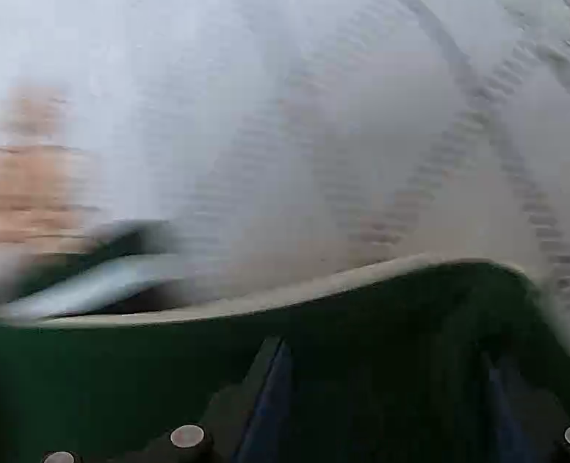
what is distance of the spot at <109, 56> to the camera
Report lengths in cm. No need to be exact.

Its depth is about 22 centimetres.

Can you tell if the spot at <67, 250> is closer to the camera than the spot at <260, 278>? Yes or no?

No.

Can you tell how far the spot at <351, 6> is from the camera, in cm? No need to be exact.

The camera is 19 centimetres from the spot at <351, 6>.

